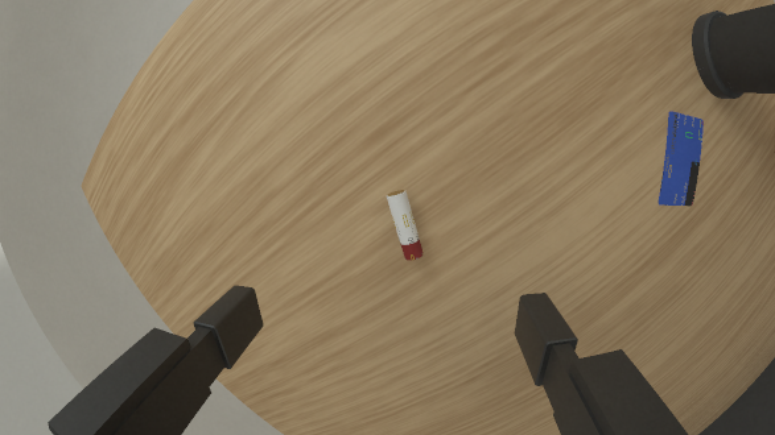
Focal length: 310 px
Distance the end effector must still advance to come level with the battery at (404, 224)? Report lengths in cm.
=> ~11.2 cm
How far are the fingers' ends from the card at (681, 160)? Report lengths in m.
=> ~0.289 m
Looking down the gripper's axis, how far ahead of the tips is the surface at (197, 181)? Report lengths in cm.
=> ~12.4 cm
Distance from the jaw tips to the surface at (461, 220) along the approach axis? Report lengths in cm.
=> ~12.7 cm
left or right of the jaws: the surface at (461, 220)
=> right
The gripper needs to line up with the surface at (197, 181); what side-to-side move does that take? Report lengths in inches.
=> 7.2 in left
